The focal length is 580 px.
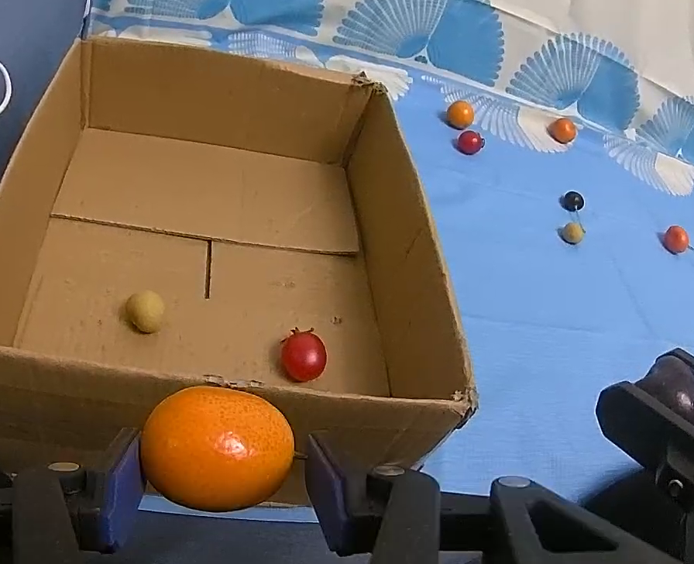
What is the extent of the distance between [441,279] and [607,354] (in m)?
0.303

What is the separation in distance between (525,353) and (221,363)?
290 mm

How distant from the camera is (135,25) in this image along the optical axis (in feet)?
2.317

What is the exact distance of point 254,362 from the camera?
0.398m

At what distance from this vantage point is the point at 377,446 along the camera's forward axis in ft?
1.026

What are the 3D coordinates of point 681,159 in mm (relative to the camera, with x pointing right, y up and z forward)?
(678, 240, 992)

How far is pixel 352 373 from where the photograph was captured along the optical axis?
0.415 m

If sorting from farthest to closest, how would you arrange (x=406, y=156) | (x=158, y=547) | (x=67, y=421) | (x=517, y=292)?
(x=517, y=292) > (x=406, y=156) > (x=158, y=547) > (x=67, y=421)

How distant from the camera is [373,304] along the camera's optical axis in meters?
0.466

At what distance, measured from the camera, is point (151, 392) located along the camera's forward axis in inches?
10.11

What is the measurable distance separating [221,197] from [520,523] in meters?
0.450

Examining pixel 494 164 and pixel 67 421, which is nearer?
pixel 67 421

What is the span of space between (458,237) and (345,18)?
0.379 metres

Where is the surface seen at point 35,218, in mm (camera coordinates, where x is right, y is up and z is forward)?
(-226, 49, 376)

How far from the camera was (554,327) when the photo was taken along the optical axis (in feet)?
1.844

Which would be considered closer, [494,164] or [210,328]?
[210,328]

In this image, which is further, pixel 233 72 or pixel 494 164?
pixel 494 164

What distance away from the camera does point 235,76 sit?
0.491 metres

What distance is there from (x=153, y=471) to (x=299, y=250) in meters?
0.369

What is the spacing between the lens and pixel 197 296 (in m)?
0.420

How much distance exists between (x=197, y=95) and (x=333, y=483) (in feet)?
1.527

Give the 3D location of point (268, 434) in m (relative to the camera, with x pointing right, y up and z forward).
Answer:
(-0.018, -0.036, 0.132)

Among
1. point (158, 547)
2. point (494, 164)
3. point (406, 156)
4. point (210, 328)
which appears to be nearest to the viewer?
point (158, 547)
